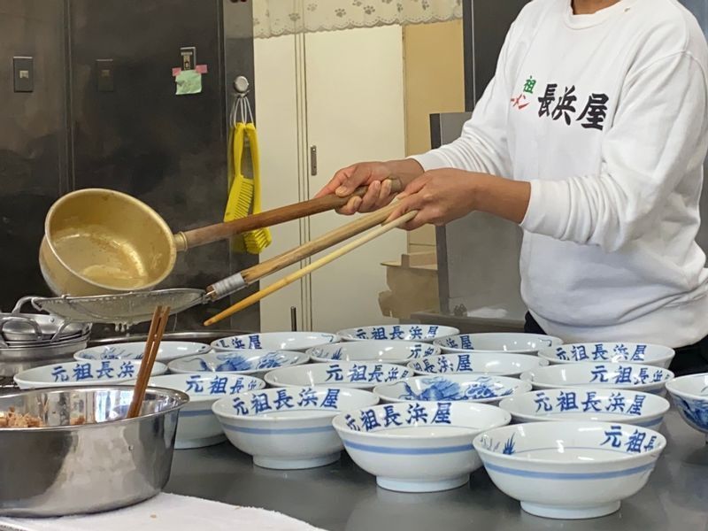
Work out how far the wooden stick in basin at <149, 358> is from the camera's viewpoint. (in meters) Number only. 1.676
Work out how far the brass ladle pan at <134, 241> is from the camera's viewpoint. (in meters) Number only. 2.030
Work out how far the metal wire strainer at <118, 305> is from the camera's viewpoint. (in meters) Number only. 1.863
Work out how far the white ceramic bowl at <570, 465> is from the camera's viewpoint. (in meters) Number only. 1.478
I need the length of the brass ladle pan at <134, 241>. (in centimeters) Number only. 48.3
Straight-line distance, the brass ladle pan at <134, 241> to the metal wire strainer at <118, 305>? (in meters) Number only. 0.186
